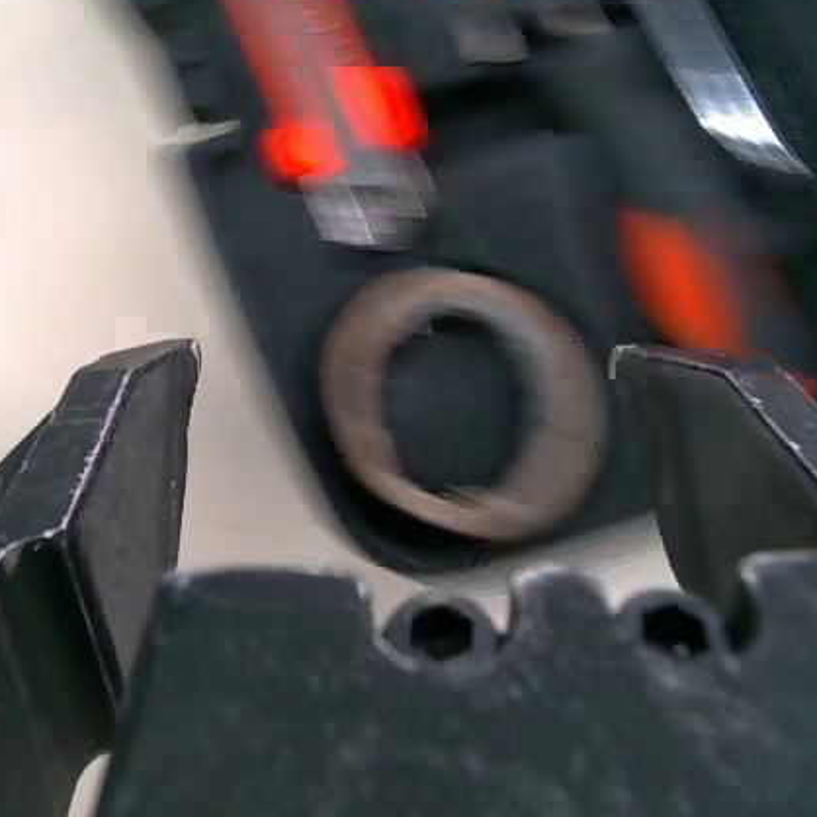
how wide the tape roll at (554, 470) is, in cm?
5.9 cm
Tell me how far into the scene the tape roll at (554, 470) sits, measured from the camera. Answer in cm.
15.3 cm
